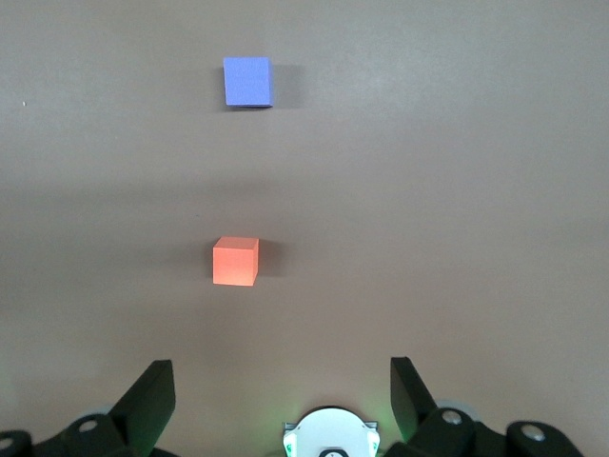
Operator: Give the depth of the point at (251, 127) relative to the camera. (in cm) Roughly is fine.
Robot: About 56 centimetres
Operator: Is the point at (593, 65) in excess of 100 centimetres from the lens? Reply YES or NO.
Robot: NO
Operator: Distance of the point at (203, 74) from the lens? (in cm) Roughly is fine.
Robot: About 54 centimetres
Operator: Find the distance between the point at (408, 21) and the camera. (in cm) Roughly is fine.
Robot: About 52 centimetres
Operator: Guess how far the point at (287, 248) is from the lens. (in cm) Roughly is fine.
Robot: About 62 centimetres
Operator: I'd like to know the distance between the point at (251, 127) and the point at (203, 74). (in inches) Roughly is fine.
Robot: About 4 inches
